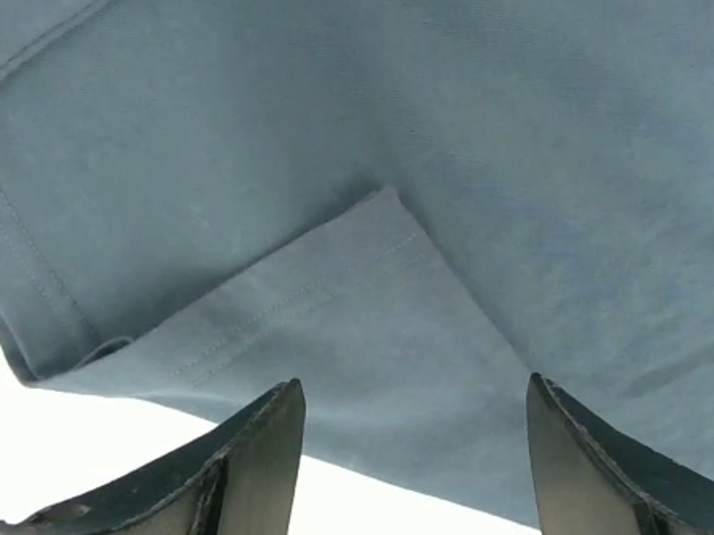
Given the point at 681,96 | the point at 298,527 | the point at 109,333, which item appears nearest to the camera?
the point at 681,96

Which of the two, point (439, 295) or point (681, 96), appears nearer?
point (681, 96)

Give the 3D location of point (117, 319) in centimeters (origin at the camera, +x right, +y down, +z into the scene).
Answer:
(-8.0, 1.8, 21.7)

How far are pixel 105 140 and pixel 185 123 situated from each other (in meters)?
0.025

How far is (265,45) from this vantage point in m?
0.176

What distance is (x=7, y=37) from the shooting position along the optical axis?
0.605ft

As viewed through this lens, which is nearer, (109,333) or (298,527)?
(109,333)

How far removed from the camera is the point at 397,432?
0.720 feet

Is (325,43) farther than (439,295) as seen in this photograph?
No

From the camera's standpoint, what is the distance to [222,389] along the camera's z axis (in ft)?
0.727

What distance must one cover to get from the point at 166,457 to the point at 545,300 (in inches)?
5.20

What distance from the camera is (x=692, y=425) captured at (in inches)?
8.01

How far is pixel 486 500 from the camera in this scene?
0.738ft

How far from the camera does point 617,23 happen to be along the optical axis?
0.161 metres

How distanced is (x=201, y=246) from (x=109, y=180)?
33 mm

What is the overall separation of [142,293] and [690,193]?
173mm

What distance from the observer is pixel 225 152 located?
18.9 centimetres

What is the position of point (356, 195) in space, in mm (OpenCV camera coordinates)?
(0, -21, 189)

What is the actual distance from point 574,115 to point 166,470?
0.139m

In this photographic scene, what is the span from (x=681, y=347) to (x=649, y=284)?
1.05 inches

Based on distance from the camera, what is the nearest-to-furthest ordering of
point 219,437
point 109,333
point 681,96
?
point 219,437
point 681,96
point 109,333

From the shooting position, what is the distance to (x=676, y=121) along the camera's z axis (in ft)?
0.549

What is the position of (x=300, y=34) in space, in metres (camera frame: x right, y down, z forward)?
(-0.015, -0.062, 0.174)
